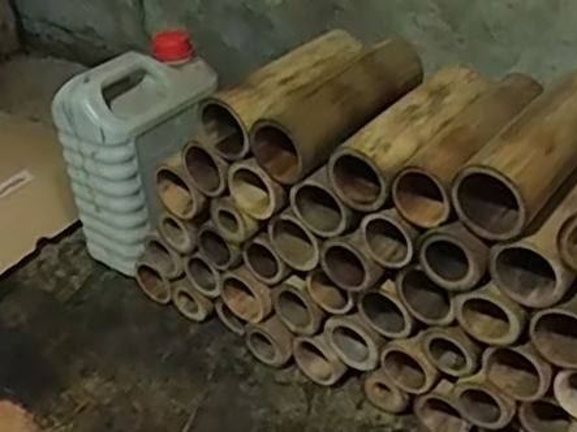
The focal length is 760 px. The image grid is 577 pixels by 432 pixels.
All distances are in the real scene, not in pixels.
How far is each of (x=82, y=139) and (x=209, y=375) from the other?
10.84 inches

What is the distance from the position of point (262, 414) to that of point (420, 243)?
0.253m

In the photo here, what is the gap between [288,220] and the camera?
0.649 m

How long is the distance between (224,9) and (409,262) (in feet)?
2.343

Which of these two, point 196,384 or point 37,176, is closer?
point 196,384

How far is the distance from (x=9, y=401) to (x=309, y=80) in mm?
427

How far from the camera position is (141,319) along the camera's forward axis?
835 mm

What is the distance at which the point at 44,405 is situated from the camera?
0.740m

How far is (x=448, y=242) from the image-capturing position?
1.785ft

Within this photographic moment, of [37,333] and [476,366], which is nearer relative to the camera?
[476,366]

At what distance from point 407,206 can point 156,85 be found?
1.272 ft

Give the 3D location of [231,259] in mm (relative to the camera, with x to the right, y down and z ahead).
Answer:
(-54, 41, 719)

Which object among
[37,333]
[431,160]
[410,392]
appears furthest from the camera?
[37,333]

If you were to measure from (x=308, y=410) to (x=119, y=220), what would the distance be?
0.970ft

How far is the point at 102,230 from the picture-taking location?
871 millimetres

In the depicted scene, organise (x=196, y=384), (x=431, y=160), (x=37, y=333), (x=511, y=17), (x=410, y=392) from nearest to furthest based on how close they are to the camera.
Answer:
(x=431, y=160), (x=410, y=392), (x=196, y=384), (x=37, y=333), (x=511, y=17)

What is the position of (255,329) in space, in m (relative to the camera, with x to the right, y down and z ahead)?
(-0.032, 0.112, 0.746)

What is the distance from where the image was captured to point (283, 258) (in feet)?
2.246

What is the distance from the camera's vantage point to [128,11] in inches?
51.41

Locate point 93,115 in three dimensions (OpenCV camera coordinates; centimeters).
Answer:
(-19.6, -10.1, 76.7)

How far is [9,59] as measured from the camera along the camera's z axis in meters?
1.443

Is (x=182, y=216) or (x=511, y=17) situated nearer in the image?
(x=182, y=216)

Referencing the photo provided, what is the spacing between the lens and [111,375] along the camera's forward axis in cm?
76.6
